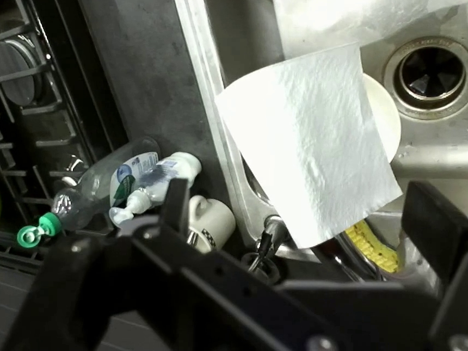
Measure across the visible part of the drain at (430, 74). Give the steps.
True size ≈ 11.5 cm
Endpoints: (411, 42), (454, 113)
Apparent size = √((454 - 411)² + (113 - 42)²) = 83 px
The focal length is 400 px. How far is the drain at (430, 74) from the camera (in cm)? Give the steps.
Distance = focal length · true size / apparent size = 400 · 11.5 / 83 = 55.4 cm
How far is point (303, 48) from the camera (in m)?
0.607
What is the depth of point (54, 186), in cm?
73.4
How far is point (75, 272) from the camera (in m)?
0.096
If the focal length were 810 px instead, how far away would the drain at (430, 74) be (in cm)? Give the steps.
Distance = focal length · true size / apparent size = 810 · 11.5 / 83 = 112.2 cm
